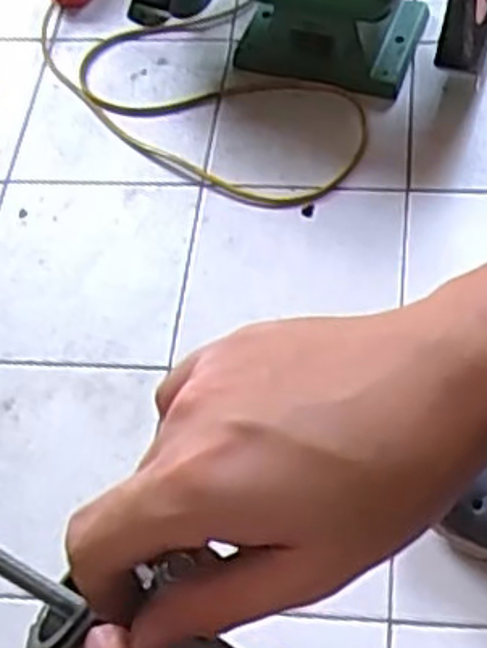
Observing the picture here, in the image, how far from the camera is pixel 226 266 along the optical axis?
0.88 metres

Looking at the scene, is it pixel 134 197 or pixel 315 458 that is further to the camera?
pixel 134 197

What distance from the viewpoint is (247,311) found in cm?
85.3

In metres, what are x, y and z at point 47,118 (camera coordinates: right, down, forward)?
(-0.201, -0.213, 1.001)

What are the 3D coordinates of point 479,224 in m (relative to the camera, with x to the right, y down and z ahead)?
(0.220, -0.092, 0.866)

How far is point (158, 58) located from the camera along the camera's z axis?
3.363 ft

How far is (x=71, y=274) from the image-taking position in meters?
0.90

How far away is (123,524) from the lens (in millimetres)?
256

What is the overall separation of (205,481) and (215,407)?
0.02 metres

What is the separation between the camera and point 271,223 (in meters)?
0.90

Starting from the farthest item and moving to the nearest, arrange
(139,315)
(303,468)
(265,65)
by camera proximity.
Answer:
1. (265,65)
2. (139,315)
3. (303,468)

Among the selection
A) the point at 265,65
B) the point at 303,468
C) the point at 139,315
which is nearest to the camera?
the point at 303,468

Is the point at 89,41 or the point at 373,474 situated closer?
the point at 373,474

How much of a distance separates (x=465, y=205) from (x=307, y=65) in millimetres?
225

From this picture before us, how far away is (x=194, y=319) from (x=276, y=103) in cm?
26.1

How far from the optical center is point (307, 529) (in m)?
0.25

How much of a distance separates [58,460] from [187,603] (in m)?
0.56

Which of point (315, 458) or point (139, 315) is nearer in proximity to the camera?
point (315, 458)

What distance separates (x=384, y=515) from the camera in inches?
10.13

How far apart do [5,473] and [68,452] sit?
5.3cm

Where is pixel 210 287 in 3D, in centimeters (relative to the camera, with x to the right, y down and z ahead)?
(-2.9, -3.3, 87.1)

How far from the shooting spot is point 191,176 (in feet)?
3.06

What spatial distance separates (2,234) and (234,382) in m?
0.71
